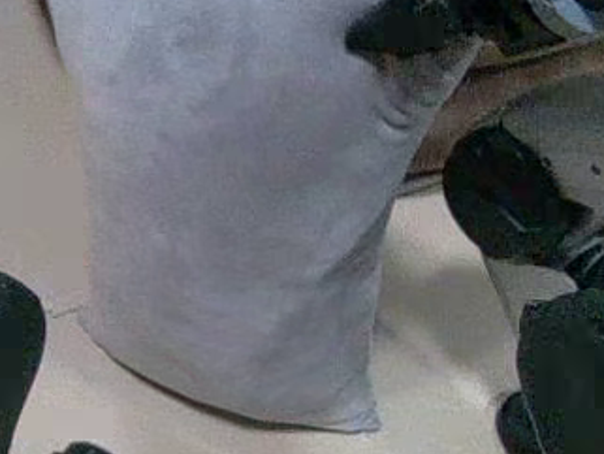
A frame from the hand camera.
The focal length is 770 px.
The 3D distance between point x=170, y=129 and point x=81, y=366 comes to 308 mm.
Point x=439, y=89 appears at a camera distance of 418 mm.
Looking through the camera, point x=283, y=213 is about 461 mm away.
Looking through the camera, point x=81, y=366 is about 658 mm away.
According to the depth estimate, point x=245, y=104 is 414 mm from the camera.
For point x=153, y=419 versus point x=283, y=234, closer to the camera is point x=283, y=234.
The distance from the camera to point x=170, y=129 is 436 mm.
